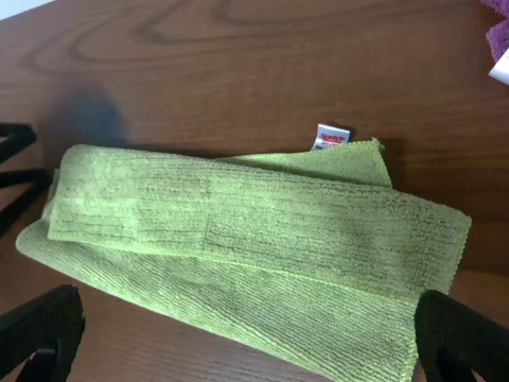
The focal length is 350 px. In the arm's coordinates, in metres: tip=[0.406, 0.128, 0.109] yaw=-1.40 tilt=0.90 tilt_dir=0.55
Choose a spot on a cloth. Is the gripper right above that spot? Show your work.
Cloth: at (249, 249)
Going straight down, the gripper lands at: (332, 323)
Gap right in the image ≈ -0.044 m
Gap up in the image ≈ 0.042 m
Image right, in the arm's axes = (cos(yaw), sin(yaw)) = (cos(-1.40), sin(-1.40)) = (0.170, -0.985)
Image up, in the arm's axes = (-sin(yaw), cos(yaw)) = (0.985, 0.170)
Move = gap right * image right + gap up * image up = -0.044 * (0.170, -0.985) + 0.042 * (0.985, 0.170) = (0.034, 0.050) m
New position = tip + move = (0.406, 0.128) + (0.034, 0.050) = (0.440, 0.178) m
Distance to move = sqrt(0.034^2 + 0.050^2) = 0.060 m
Lined up (within 0.02 m)? 0.060 >= 0.02, so no
